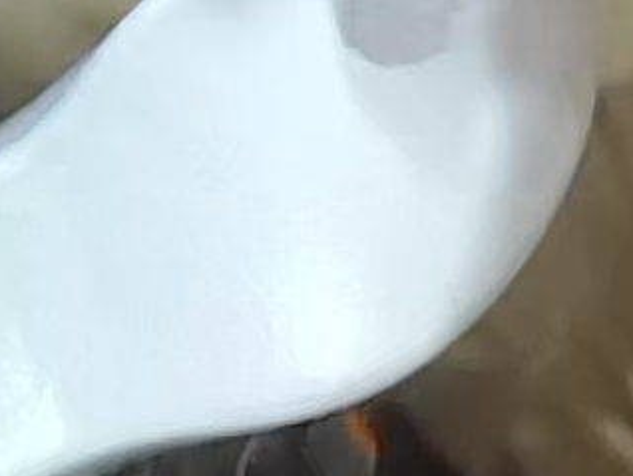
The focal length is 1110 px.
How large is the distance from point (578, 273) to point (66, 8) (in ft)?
0.761

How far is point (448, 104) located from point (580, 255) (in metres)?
0.134

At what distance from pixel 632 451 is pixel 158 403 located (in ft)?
0.578

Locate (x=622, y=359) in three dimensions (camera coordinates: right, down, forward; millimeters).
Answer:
(101, 40, 383)

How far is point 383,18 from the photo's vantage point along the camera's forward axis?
0.874ft

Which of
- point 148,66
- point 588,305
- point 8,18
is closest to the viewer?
point 148,66

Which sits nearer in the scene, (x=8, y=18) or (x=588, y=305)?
(x=588, y=305)

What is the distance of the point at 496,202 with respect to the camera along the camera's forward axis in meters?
0.294

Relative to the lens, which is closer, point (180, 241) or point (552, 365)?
point (180, 241)

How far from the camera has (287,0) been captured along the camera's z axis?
26.8 centimetres

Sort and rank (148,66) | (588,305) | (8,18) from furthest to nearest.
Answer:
(8,18) > (588,305) > (148,66)

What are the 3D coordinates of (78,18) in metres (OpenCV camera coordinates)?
(-0.099, -0.092, 0.457)

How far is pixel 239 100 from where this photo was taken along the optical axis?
0.884 feet

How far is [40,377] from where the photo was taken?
260 mm

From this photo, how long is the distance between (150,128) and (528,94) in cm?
10.0

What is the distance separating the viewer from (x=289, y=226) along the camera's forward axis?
27.5cm

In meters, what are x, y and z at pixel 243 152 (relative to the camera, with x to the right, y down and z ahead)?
(-0.018, -0.021, 0.271)

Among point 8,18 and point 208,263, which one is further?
point 8,18

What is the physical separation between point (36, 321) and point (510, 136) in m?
0.130

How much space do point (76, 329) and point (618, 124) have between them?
21.8 cm

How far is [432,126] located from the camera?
0.937ft

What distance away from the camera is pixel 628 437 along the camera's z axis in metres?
0.374

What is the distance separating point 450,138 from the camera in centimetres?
28.8
